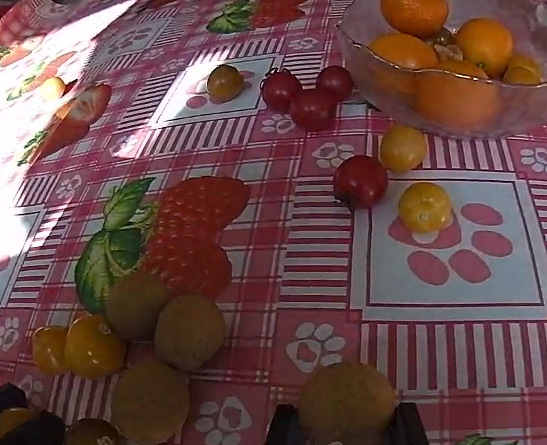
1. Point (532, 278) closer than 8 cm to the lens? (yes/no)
no
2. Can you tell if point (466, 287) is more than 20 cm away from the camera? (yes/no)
no
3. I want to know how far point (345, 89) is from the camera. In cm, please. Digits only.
20.8
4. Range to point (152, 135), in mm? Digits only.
240
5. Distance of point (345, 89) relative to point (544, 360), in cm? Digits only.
15.6
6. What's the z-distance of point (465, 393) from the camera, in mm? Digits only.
112
